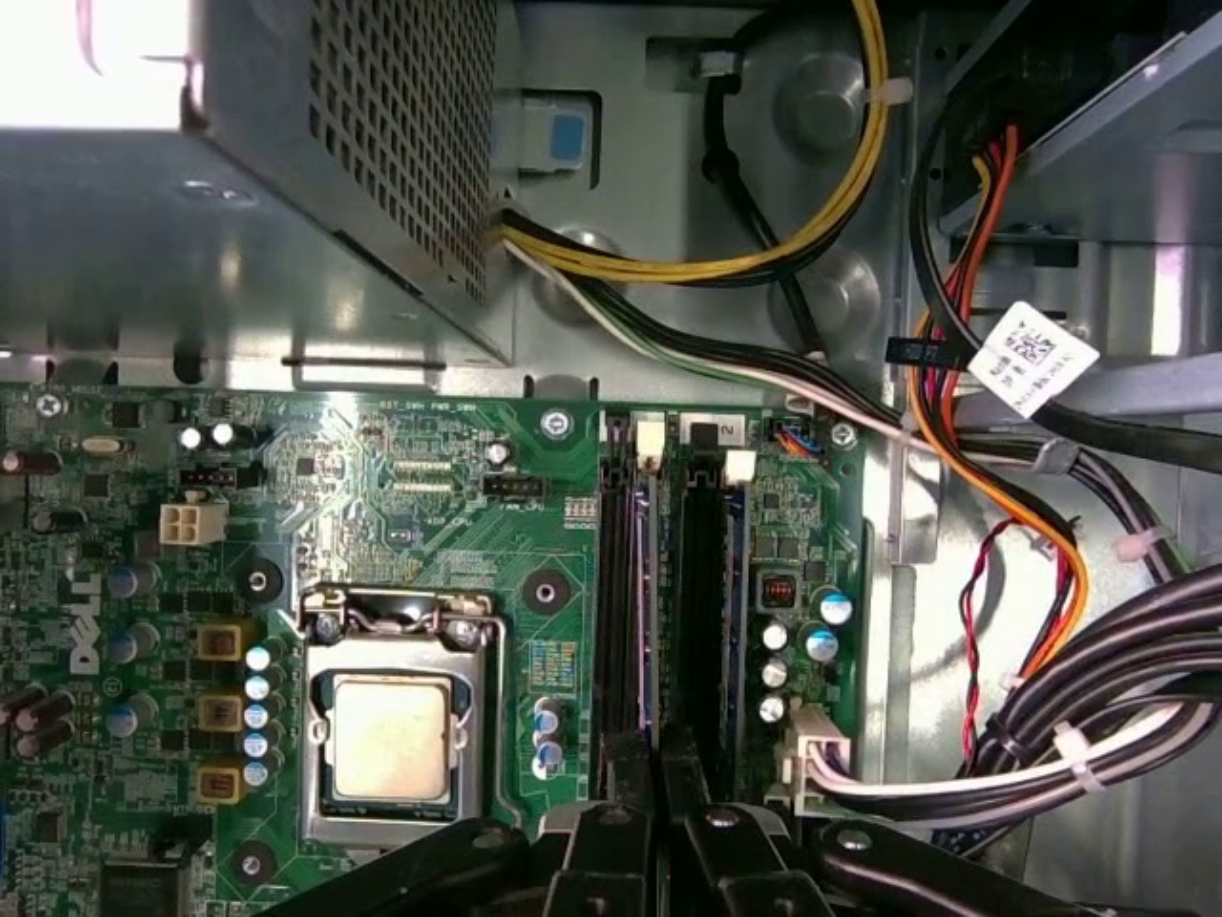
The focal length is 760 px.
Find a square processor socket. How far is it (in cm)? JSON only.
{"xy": [388, 749], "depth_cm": 19.0}
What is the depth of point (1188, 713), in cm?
12.4
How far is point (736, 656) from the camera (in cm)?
17.1
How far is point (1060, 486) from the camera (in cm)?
20.4
